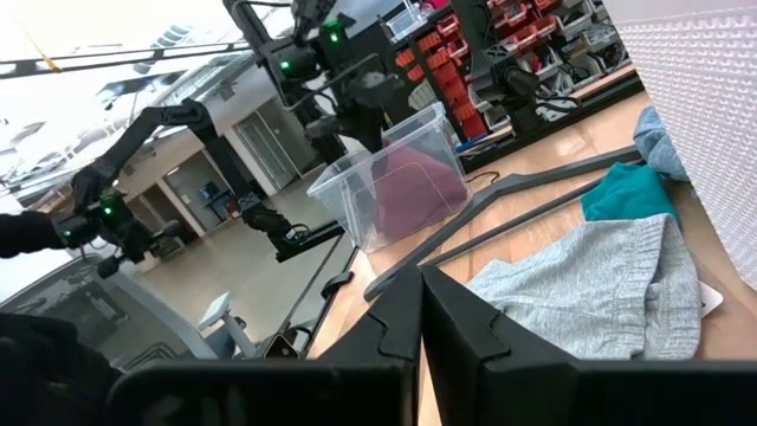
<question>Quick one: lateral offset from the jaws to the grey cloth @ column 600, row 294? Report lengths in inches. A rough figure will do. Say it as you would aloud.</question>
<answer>Six inches to the right.</answer>
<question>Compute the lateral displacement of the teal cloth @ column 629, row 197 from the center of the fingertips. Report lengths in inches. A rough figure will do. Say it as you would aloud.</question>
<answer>Nine inches to the right.</answer>
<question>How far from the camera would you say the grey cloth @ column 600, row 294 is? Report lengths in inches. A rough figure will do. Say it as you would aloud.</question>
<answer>Eleven inches.</answer>
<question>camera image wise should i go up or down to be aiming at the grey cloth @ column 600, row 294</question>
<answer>Down.</answer>
